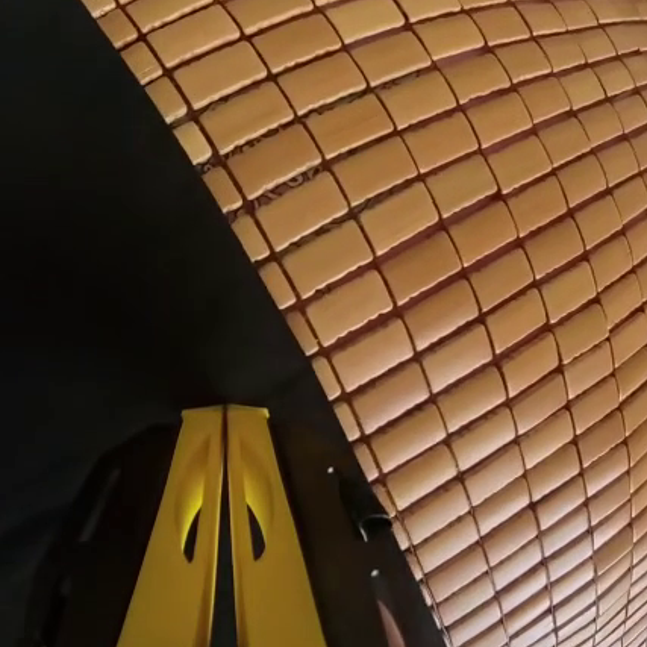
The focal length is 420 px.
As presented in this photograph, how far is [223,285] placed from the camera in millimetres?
159

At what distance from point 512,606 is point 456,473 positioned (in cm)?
11.2

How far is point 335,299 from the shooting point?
181 mm

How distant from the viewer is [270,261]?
0.173 metres

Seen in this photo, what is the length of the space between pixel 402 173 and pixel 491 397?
0.367 ft

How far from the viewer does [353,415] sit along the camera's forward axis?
7.33 inches

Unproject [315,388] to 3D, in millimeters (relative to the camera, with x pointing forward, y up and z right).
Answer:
(172, -26, -3)

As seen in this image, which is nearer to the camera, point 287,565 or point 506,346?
point 287,565

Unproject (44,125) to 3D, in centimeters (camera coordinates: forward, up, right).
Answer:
(13.6, 8.5, -10.3)

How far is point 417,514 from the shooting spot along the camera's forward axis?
197 mm

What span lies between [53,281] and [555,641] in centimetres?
37.8

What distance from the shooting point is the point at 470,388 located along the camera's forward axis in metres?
0.200

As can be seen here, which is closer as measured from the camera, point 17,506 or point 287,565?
point 287,565

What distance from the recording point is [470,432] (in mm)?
202

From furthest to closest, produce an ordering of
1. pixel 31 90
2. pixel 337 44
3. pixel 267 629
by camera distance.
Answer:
pixel 337 44, pixel 31 90, pixel 267 629

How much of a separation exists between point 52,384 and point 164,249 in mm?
70

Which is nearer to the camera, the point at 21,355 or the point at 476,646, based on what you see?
the point at 21,355

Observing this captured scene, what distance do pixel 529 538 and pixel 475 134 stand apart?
21.5 cm

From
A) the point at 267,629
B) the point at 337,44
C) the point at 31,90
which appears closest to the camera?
the point at 267,629

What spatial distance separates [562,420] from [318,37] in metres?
0.222

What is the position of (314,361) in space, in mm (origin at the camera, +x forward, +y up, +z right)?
(179, -16, -4)

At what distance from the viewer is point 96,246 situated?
14.5 cm

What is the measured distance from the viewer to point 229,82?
0.165 metres
